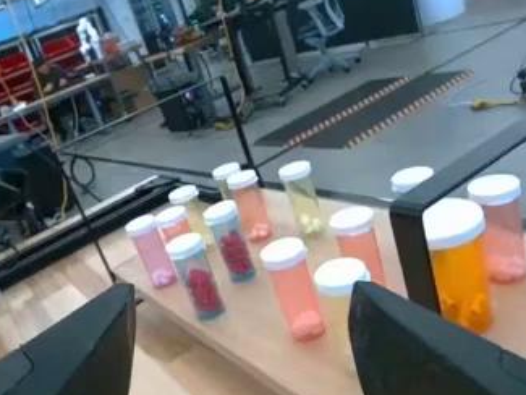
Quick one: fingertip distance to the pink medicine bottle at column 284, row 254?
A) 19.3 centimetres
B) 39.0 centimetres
A) 19.3 centimetres
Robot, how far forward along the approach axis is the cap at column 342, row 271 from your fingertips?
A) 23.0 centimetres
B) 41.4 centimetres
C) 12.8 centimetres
C) 12.8 centimetres
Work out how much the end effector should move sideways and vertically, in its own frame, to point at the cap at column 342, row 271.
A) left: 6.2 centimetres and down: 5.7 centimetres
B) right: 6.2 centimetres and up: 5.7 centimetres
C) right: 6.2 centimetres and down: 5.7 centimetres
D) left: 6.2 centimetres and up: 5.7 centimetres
C) right: 6.2 centimetres and down: 5.7 centimetres
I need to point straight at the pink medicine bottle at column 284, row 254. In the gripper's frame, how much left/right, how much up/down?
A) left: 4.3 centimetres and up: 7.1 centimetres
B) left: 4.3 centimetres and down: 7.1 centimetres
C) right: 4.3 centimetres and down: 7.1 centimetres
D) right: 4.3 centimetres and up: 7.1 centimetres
C) right: 4.3 centimetres and down: 7.1 centimetres
